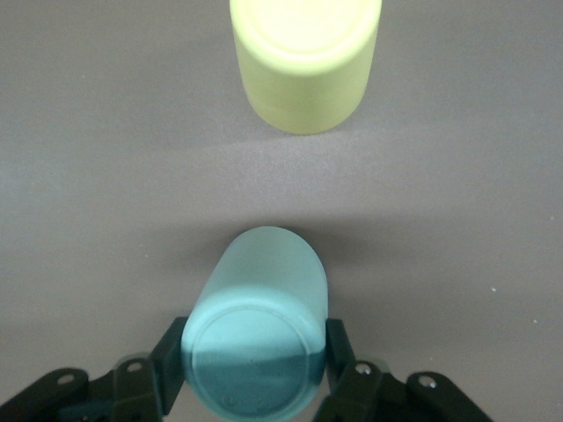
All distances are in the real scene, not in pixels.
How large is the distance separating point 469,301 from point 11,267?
0.965 ft

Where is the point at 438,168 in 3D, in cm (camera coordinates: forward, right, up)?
(20.3, 9.3, 2.6)

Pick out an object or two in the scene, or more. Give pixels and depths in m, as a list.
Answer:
- mint green cup (257, 339): 0.125 m

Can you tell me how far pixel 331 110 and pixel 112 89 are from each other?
0.139m

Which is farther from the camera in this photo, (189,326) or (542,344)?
(542,344)

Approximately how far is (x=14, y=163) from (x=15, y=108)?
35 millimetres

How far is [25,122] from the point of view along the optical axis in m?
0.215

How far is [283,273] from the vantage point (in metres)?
0.146

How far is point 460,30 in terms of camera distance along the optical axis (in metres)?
0.198

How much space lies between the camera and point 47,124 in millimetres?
215

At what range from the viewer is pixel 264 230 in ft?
0.676

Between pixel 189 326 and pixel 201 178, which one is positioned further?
pixel 201 178

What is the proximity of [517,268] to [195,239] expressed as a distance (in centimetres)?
19.8

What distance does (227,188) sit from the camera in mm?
211

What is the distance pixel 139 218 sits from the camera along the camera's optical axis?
21.5cm

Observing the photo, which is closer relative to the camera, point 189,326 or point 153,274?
point 189,326

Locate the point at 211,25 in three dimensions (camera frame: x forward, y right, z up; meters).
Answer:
(0.205, -0.044, 0.113)

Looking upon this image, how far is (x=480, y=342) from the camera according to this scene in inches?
8.22
